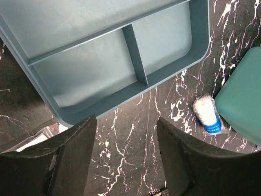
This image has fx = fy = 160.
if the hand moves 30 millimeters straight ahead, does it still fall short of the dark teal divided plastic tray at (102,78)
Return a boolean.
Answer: True
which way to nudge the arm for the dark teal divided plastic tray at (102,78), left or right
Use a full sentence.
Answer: In this image, the dark teal divided plastic tray at (102,78) sits on the gripper's left.
